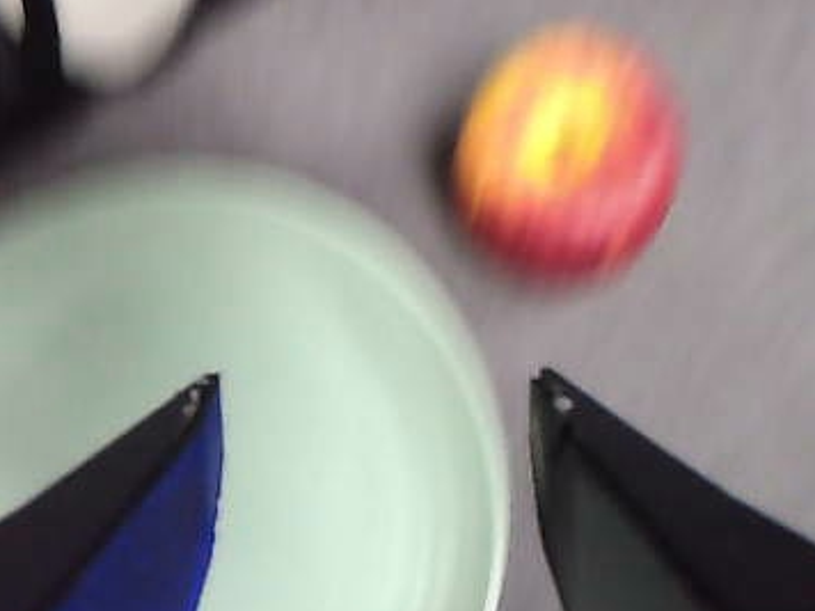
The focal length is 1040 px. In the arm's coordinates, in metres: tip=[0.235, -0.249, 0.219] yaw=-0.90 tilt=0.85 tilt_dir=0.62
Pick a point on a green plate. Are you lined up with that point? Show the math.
Green plate: at (129, 282)
Going straight down, the gripper lands at: (345, 608)
Error right in the picture ≈ -0.073 m
Error up in the picture ≈ 0.101 m
Picture right, in the arm's axes = (cos(yaw), sin(yaw)) = (cos(-0.90), sin(-0.90)) = (0.622, -0.783)
Picture up, in the arm's axes = (-sin(yaw), cos(yaw)) = (0.783, 0.622)
Move = error right × picture right + error up × picture up = -0.073 × (0.622, -0.783) + 0.101 × (0.783, 0.622) = (0.034, 0.120) m
New position = tip + move = (0.235, -0.249) + (0.034, 0.120) = (0.269, -0.129) m
Distance to move = √(0.034² + 0.120²) = 0.125 m
Lined up (within 0.02 m)? 0.125 ≥ 0.02, so no
